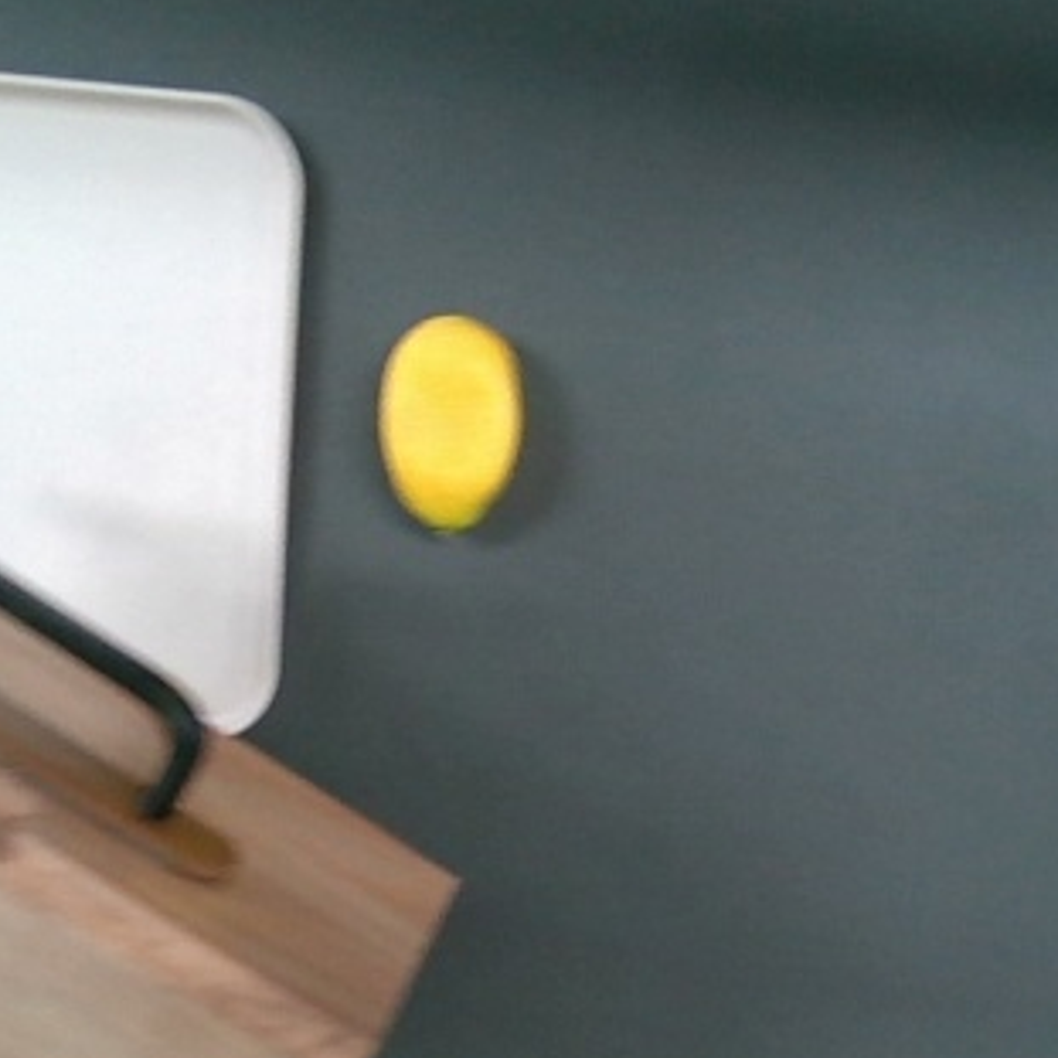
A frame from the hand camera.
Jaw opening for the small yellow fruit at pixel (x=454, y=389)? Looks like 5.7 cm.
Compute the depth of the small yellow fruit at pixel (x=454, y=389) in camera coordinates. About 52.0 cm.
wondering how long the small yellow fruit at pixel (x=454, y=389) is Around 8.5 cm, longest side.
